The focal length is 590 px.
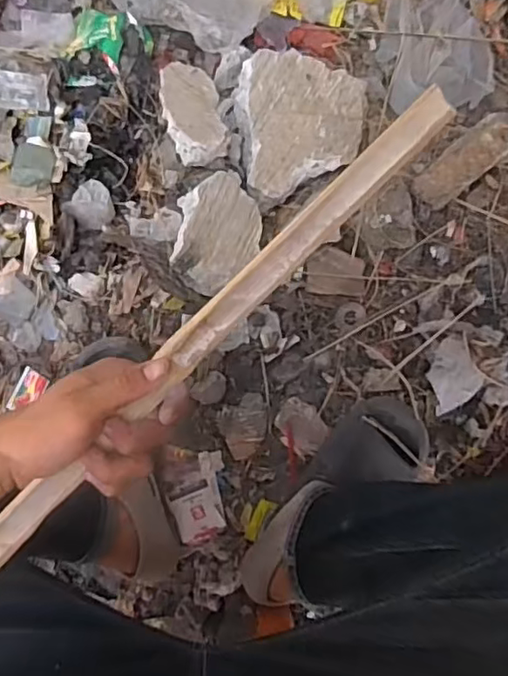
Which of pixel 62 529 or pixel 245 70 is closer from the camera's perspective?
pixel 62 529

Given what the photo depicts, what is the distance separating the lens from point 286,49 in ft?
2.80

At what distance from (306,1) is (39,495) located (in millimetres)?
811

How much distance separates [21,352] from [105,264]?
173mm

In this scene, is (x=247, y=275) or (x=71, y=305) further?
(x=71, y=305)

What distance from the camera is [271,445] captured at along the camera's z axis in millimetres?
813

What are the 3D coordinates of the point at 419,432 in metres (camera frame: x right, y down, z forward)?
(0.211, 0.120, 0.782)

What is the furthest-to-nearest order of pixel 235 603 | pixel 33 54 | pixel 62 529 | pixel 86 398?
pixel 33 54
pixel 235 603
pixel 62 529
pixel 86 398

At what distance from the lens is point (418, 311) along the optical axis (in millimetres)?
835

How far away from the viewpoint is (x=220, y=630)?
2.540ft

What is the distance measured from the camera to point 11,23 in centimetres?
86.4

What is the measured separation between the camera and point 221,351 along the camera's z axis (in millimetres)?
826

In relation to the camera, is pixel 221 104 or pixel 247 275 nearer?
pixel 247 275

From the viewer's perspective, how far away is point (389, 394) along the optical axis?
82.7 centimetres

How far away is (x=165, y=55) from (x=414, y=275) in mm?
500

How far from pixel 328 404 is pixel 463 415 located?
0.621 ft

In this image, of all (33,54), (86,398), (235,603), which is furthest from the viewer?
(33,54)

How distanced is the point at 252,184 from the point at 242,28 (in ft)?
0.78

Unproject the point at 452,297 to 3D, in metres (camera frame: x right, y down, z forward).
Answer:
(0.272, -0.056, 0.830)

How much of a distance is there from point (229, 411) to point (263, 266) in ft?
1.41

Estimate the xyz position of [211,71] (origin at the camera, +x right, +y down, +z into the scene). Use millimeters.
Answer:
(-66, -414, 889)

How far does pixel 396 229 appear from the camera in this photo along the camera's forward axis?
84.4 centimetres

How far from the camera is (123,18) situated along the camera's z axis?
0.85 meters
